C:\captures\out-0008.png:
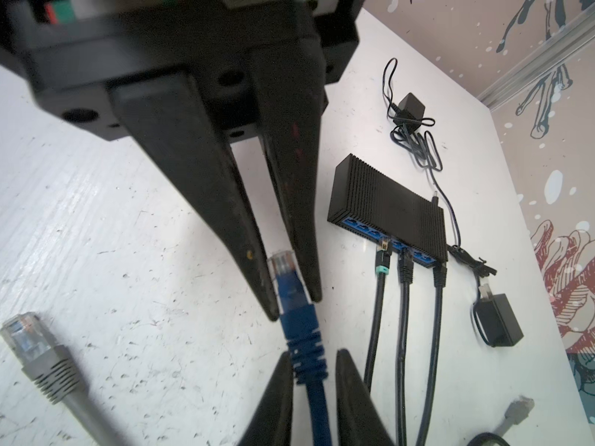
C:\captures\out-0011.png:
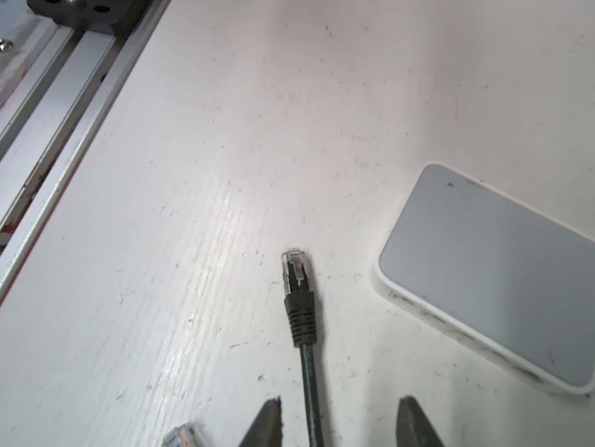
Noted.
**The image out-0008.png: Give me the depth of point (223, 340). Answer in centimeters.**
The depth is 17.3 cm.

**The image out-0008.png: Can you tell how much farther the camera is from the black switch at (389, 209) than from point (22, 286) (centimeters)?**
The black switch at (389, 209) is 10.8 cm farther back.

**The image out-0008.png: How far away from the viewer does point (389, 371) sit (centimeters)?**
Point (389, 371) sits about 21.7 cm away.

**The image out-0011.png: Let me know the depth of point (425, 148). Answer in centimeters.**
Point (425, 148) sits about 19.8 cm away.

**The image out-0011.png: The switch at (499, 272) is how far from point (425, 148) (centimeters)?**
They're about 8.3 cm apart.

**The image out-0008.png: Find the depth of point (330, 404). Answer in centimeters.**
Around 18.8 cm.

